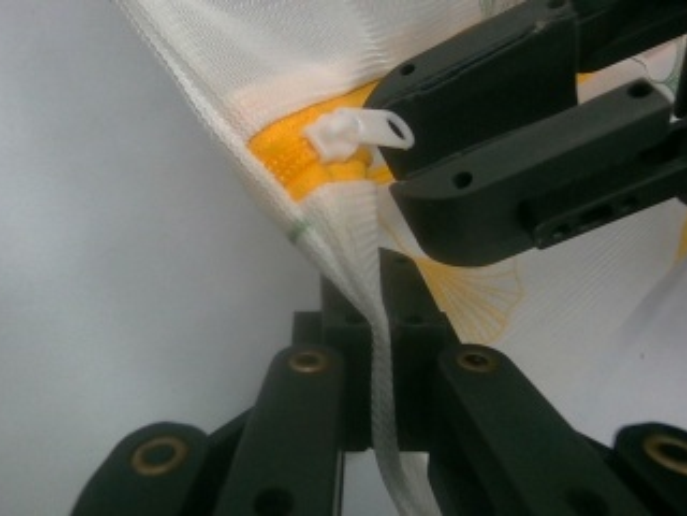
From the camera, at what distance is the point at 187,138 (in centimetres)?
13.4

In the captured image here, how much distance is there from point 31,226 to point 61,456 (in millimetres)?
57

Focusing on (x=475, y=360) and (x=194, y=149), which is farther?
(x=194, y=149)

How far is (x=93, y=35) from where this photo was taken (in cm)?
12.9

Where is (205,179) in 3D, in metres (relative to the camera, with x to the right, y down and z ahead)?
(-0.040, -0.023, 0.134)

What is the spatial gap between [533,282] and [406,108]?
102mm

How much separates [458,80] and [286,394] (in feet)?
0.23

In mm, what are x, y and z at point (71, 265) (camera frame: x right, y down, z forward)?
(-70, 2, 116)

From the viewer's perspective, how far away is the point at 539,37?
0.09 metres

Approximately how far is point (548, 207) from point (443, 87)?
0.03m

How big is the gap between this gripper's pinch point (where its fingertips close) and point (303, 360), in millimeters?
44

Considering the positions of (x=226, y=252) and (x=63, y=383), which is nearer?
(x=63, y=383)

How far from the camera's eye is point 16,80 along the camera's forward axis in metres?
0.12

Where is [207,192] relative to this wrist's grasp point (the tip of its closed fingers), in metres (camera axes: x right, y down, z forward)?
(-0.043, -0.027, 0.020)

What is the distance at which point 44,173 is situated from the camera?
0.386ft

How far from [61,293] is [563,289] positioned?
0.17m

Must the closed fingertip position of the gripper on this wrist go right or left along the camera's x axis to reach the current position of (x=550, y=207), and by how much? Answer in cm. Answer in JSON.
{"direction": "right", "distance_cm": 3.2}

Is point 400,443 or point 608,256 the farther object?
point 608,256

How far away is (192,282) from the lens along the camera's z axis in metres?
0.13

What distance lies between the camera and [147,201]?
4.98 inches

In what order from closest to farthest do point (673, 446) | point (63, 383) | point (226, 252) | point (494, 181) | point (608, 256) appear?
point (673, 446) < point (494, 181) < point (63, 383) < point (226, 252) < point (608, 256)

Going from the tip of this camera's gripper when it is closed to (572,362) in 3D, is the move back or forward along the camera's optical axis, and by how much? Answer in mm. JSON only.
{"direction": "forward", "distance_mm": 66}

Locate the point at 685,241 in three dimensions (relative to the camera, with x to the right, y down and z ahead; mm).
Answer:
(152, -7, 214)

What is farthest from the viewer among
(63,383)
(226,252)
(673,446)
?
(226,252)

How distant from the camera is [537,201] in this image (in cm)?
8.2

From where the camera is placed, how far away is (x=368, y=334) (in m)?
0.08

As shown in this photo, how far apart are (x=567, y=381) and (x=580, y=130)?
4.88 inches
